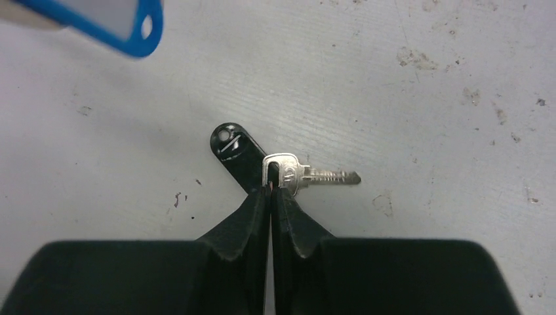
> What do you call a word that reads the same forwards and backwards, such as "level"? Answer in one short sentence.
It is called a palindrome.
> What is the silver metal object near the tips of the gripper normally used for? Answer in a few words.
Opening a lock
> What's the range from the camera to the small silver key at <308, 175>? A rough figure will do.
Approximately 16 centimetres
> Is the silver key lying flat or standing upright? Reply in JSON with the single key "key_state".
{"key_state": "lying flat"}
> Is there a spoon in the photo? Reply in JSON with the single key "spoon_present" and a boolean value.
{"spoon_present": false}
